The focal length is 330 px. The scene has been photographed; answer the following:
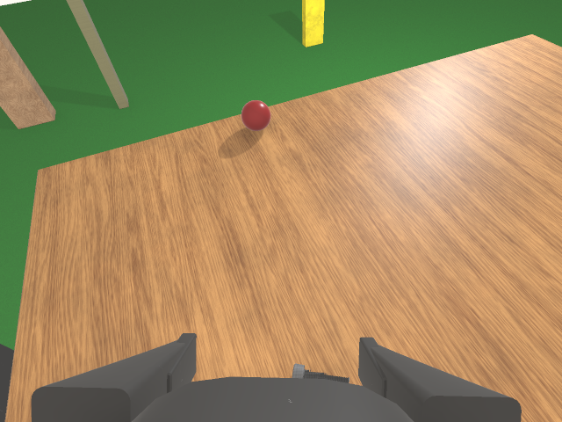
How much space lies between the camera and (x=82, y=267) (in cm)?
32.8

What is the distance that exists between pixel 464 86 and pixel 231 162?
369 mm

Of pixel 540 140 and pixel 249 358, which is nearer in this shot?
pixel 249 358

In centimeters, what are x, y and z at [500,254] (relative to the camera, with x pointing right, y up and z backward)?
(20.6, -4.1, -31.0)

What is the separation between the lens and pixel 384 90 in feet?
1.644

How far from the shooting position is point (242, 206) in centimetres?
36.8

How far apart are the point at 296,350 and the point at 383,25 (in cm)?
280.6

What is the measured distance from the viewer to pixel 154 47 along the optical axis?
250.0cm

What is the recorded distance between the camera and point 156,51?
2.448 meters

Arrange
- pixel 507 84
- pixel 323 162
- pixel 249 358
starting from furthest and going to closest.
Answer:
pixel 507 84 > pixel 323 162 > pixel 249 358

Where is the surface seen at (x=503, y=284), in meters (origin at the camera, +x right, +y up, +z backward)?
(0.196, -0.064, -0.291)

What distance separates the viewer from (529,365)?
0.815ft

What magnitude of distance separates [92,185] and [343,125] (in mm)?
331

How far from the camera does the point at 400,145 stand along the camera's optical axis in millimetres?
418

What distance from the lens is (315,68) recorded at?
214.8 centimetres

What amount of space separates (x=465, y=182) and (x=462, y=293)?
0.142m

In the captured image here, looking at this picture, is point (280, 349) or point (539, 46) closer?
point (280, 349)
